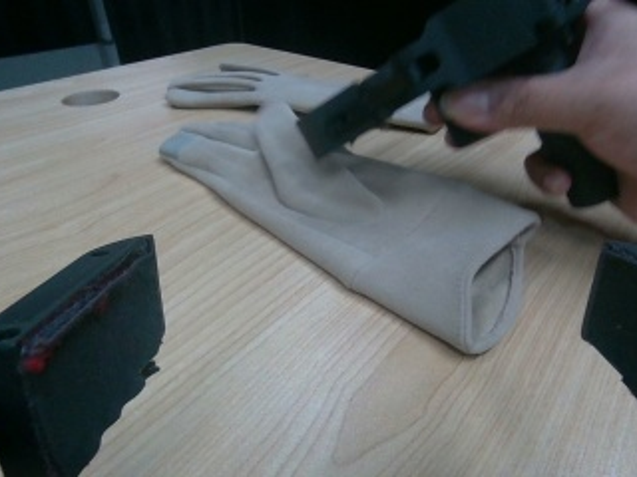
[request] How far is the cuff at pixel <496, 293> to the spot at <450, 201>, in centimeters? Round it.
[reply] 6
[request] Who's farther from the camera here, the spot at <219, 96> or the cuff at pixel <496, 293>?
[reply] spot at <219, 96>
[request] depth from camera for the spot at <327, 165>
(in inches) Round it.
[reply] 10
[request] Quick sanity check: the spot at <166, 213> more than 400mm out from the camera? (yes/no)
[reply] no
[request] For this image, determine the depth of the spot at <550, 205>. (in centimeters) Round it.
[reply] 25
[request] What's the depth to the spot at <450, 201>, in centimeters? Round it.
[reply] 22
